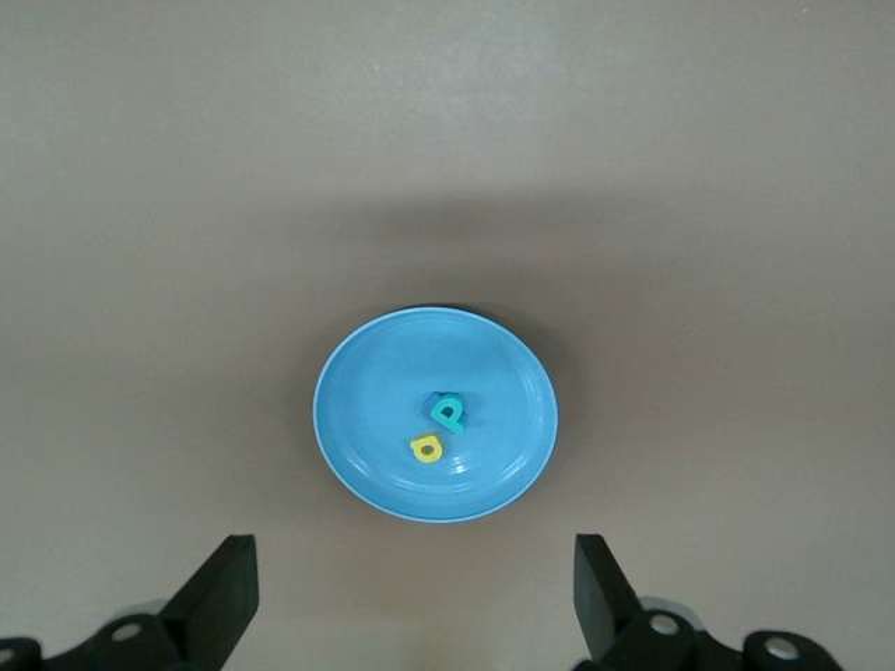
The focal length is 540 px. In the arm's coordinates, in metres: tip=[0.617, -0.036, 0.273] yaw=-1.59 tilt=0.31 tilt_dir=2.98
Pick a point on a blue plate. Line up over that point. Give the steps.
Blue plate: pixel (411, 355)
Going straight down, the gripper lands at: (453, 283)
Gap right in the picture ≈ -0.034 m
Gap up in the picture ≈ -0.058 m
Picture right, in the arm's axes = (cos(yaw), sin(yaw)) = (cos(-1.59), sin(-1.59)) = (-0.019, -1.000)
Picture up, in the arm's axes = (-sin(yaw), cos(yaw)) = (1.000, -0.019)
Move = gap right · picture right + gap up · picture up = -0.034 · (-0.019, -1.000) + (-0.058) · (1.000, -0.019) = (-0.057, 0.035) m
Target = tip + move = (0.617, -0.036) + (-0.057, 0.035) = (0.560, -0.001) m
Length of the move = √((-0.057)² + 0.035²) = 0.067 m
Lined up to begin with (within 0.02 m)? 0.067 ≥ 0.02, so no
